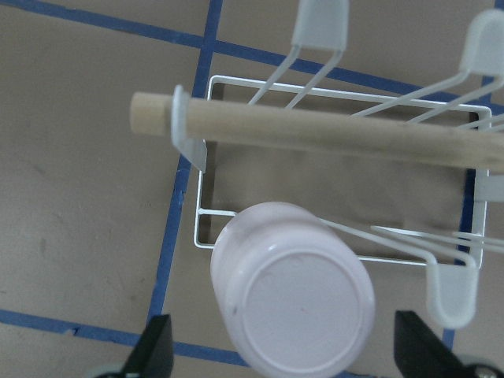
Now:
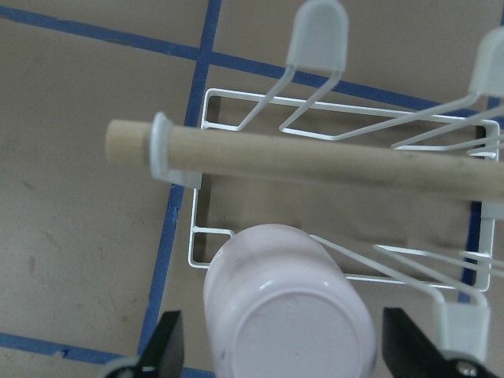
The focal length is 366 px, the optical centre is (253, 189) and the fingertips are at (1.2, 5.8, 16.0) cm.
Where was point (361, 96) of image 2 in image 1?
[359, 83]
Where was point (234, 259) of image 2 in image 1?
[242, 228]
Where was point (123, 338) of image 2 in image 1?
[131, 316]
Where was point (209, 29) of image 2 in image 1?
[213, 18]
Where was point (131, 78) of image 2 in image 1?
[138, 65]
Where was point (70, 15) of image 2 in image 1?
[78, 4]
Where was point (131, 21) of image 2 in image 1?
[137, 10]
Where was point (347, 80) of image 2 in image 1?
[346, 68]
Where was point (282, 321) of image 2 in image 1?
[288, 280]
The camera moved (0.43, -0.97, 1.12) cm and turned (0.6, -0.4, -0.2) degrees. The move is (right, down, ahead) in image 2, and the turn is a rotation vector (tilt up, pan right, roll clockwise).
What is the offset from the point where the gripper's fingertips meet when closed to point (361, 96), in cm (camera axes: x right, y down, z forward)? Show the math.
Match in image 1: (359, 83)
Lens distortion: small
With the camera's turn undone = (359, 83) rotated by (-0.6, 0.4, 0.2) degrees = (362, 87)
Parallax in y = 87 - 96 = -9 px, too small to triangulate
Estimated depth ≈ 28.7 cm
Right of the camera = (x - centre x) × depth / focal length = (361 - 253) × 28.7 / 366 = 8.5 cm
Down from the camera = (y - centre y) × depth / focal length = (96 - 189) × 28.7 / 366 = -7.3 cm
Offset = (right, down, depth) - fingertips = (8.5, -7.3, 28.7) - (1.2, 5.8, 16.0) = (7.3, -13.1, 12.7) cm
If I closed now, would that point be between the fingertips? no
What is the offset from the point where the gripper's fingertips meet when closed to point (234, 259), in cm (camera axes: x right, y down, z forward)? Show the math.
Match in image 1: (242, 228)
Lens distortion: small
With the camera's turn undone = (242, 228) rotated by (-0.6, 0.4, 0.2) degrees = (244, 232)
Parallax in y = 232 - 259 = -27 px
Pixels from centre = 232 - 189 = 43 px
Depth = (focal length × move down - pixels from centre × move ahead) / parallax = (366 × (-0.97) - 43 × 1.12) / (-27) = (-355.02 - 48.16) / (-27) = -403.18 / (-27) = 14.9 cm
Right of the camera = (x - centre x) × depth / focal length = (234 - 253) × 14.9 / 366 = -0.8 cm
Down from the camera = (y - centre y) × depth / focal length = (259 - 189) × 14.9 / 366 = 2.8 cm
Offset = (right, down, depth) - fingertips = (-0.8, 2.8, 14.9) - (1.2, 5.8, 16.0) = (-2.0, -3.0, -1.1) cm
If I closed now, would that point be between the fingertips? no
